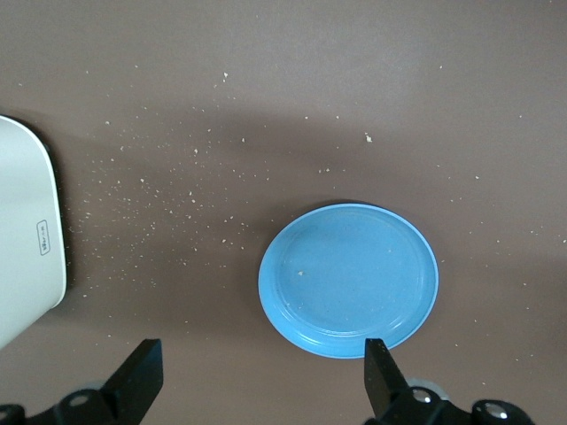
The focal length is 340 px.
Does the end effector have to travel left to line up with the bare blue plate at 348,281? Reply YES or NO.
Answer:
NO.
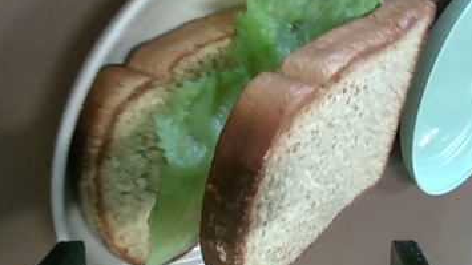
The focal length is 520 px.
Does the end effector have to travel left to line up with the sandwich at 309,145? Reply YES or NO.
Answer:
NO.
